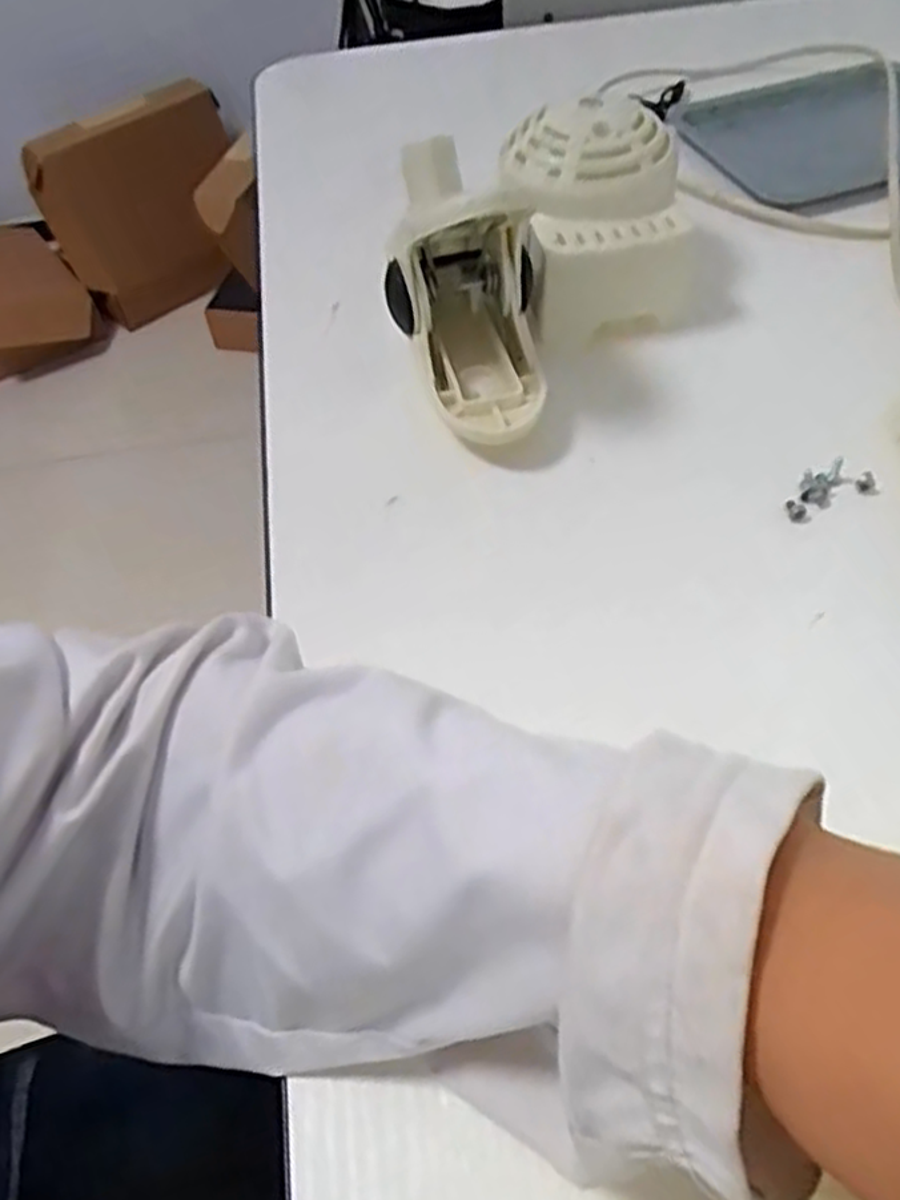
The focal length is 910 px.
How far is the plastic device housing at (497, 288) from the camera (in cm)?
41.1
